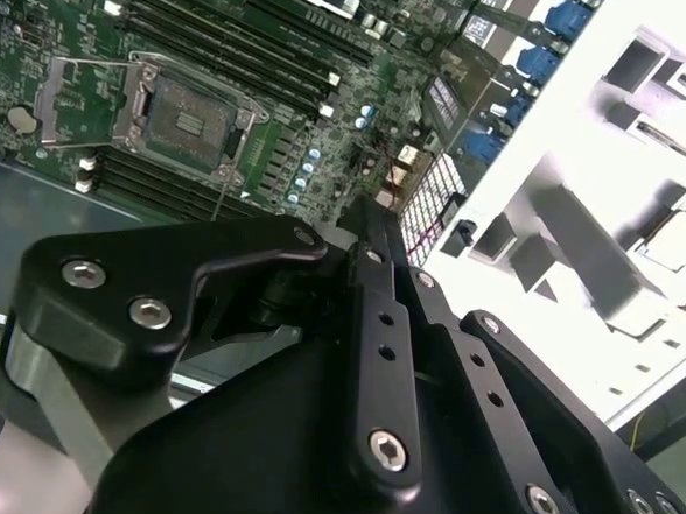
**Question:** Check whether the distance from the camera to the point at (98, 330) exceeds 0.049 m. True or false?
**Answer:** True

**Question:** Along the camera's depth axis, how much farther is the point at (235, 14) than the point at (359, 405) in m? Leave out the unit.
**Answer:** 0.23

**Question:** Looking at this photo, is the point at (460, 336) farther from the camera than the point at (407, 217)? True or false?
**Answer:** False

